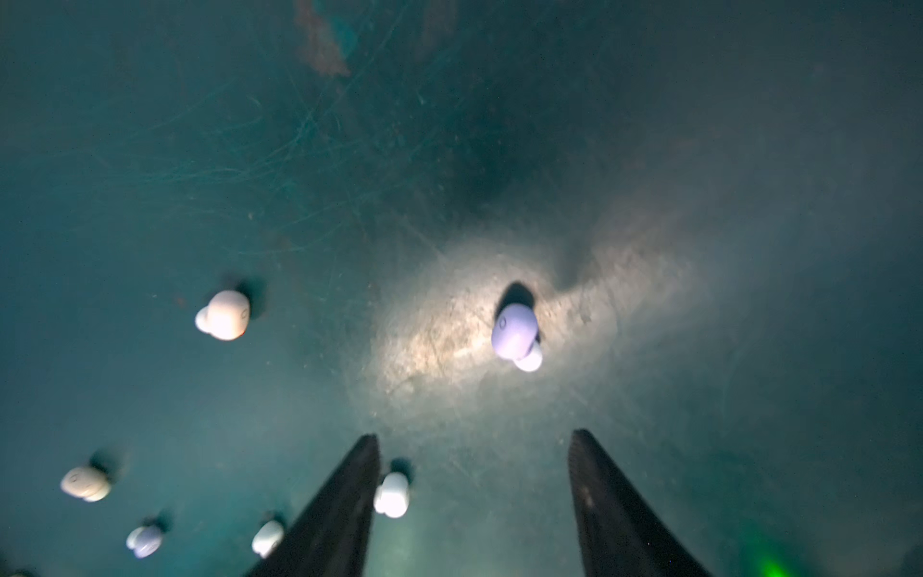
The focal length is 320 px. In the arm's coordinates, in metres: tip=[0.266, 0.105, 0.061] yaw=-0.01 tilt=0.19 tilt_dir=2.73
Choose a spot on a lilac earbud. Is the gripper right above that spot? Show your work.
Lilac earbud: pixel (517, 334)
Where the gripper would land: (481, 340)
Offset right in the image: about 0.015 m
Offset up in the image: about 0.015 m
Image right, in the arm's axes = (cos(yaw), sin(yaw)) = (cos(-0.01), sin(-0.01)) = (1.000, -0.010)
Image up, in the arm's axes = (-sin(yaw), cos(yaw)) = (0.010, 1.000)
Move = offset right * image right + offset up * image up = 0.015 * (1.000, -0.010) + 0.015 * (0.010, 1.000) = (0.015, 0.015) m
Target = tip + move = (0.266, 0.105) + (0.015, 0.015) = (0.281, 0.120) m
Length of the move = sqrt(0.015^2 + 0.015^2) = 0.021 m
Lined up (within 0.02 m)? 0.021 >= 0.02, so no
